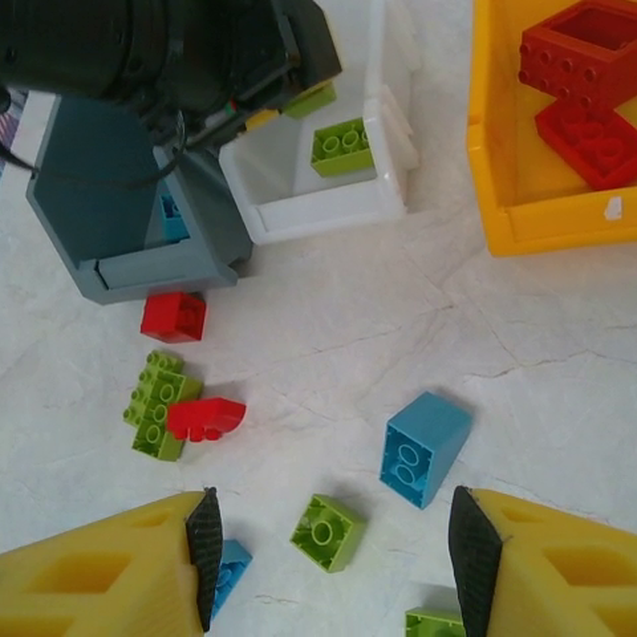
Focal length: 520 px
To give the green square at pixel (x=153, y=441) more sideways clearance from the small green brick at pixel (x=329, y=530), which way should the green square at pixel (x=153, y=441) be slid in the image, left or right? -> Left.
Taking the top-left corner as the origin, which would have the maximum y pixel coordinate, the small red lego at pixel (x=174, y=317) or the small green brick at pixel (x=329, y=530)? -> The small green brick.
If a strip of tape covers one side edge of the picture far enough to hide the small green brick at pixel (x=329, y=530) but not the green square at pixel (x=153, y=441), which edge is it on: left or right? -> Right.
